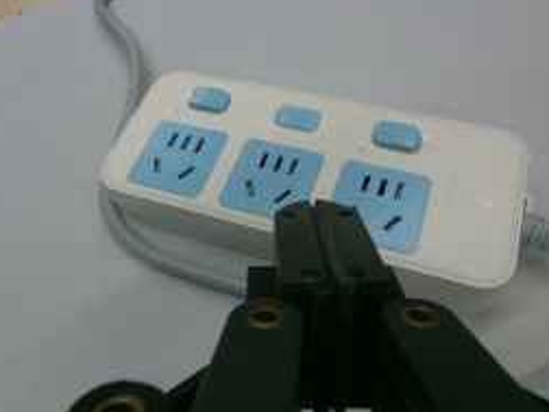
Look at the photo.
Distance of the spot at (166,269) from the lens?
20.3 centimeters
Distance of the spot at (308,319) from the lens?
8.1 centimeters
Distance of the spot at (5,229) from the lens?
22.6 centimeters
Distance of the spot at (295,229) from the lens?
10.8 centimeters
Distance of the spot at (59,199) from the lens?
23.1 centimeters
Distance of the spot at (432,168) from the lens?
18.3 centimeters
